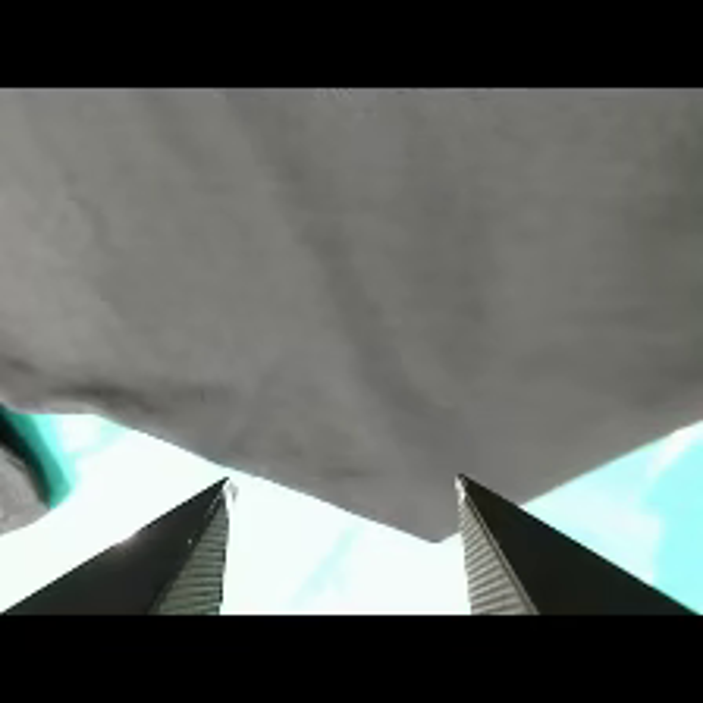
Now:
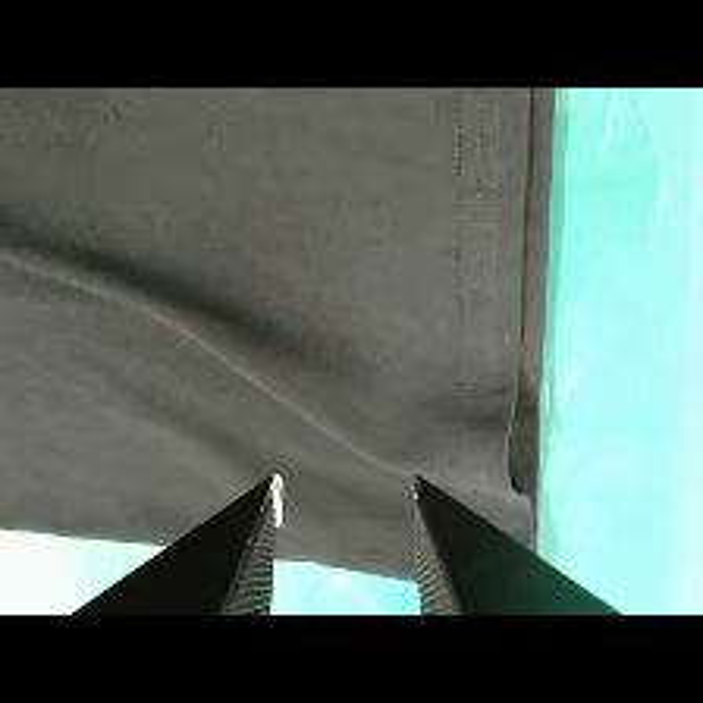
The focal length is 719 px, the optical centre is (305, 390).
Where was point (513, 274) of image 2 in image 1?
out of view
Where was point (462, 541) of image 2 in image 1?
on the gripper
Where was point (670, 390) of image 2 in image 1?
out of view
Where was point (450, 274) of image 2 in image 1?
out of view
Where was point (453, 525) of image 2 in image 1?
on the gripper
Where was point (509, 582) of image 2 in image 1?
on the gripper
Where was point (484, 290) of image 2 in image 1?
out of view
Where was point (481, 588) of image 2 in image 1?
on the gripper
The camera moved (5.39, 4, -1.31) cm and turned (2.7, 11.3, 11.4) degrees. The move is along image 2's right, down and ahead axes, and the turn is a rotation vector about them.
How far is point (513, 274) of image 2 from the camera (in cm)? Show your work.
In image 1: out of view, so can't triangulate
Estimated depth ≈ 25.6 cm
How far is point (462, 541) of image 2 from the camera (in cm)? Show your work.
In image 1: it moves with the camera, so can't triangulate
Estimated depth ≈ 13.5 cm
